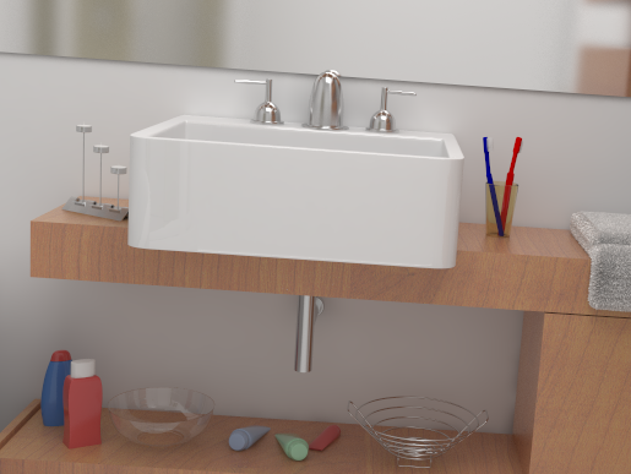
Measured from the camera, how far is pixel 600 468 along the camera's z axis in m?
2.37

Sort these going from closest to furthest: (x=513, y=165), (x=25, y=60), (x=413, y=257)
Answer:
(x=413, y=257) < (x=513, y=165) < (x=25, y=60)

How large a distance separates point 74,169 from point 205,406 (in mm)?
658

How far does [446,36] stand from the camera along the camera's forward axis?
257 cm

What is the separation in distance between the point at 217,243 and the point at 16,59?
0.85m

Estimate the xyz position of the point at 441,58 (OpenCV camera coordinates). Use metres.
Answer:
(0.30, -0.43, 2.58)

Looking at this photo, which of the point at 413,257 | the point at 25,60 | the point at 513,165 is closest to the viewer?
the point at 413,257

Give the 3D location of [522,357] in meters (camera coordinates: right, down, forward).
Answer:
(0.51, 0.30, 2.64)

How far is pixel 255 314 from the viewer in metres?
2.74

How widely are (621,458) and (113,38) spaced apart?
1529 millimetres

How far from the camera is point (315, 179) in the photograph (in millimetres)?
2110

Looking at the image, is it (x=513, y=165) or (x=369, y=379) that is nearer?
(x=513, y=165)

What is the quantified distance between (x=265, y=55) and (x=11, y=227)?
0.76 metres

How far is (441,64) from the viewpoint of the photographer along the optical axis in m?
2.58

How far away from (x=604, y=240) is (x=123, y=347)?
1.24 metres

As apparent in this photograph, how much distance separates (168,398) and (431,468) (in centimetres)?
68

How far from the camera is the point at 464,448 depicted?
8.63 ft

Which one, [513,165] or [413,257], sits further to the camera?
[513,165]

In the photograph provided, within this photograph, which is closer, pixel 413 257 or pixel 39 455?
pixel 413 257

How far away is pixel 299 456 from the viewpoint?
2511 millimetres

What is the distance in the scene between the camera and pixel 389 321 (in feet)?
8.91

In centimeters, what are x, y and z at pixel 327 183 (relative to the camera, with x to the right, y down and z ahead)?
(2, -10, 211)

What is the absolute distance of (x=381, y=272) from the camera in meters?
2.33
